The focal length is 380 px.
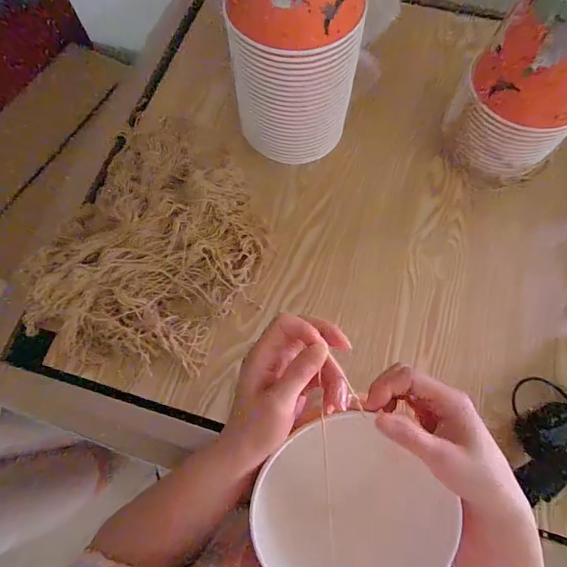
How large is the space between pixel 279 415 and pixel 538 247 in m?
0.48

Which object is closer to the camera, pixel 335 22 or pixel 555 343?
pixel 335 22

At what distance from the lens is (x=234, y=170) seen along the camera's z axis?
1.856 feet

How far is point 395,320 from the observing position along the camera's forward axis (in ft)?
1.65

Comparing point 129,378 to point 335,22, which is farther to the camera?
point 129,378

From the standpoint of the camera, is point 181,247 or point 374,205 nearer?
point 181,247

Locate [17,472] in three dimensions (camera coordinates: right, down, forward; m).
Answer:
(-0.489, 0.347, 0.690)

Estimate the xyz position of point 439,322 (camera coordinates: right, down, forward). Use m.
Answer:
(0.209, 0.052, 0.505)

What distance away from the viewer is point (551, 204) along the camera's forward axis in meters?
0.57

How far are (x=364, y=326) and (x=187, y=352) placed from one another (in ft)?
0.77

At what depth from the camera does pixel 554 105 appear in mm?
460

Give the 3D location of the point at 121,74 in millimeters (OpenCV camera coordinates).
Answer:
(-256, -331, 595)

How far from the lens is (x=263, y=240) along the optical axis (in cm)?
53.4

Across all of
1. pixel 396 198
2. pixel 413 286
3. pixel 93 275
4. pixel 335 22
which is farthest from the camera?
pixel 396 198

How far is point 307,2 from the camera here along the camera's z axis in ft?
1.21

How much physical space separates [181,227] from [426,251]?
0.34 metres

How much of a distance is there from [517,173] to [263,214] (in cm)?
37.8

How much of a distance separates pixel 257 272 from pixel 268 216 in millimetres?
91

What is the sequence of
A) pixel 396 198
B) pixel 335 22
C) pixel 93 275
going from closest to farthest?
pixel 335 22 → pixel 93 275 → pixel 396 198

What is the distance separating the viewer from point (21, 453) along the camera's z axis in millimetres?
695

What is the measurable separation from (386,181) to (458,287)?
0.19 metres

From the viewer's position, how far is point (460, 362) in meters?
0.49

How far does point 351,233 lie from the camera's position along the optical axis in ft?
1.81
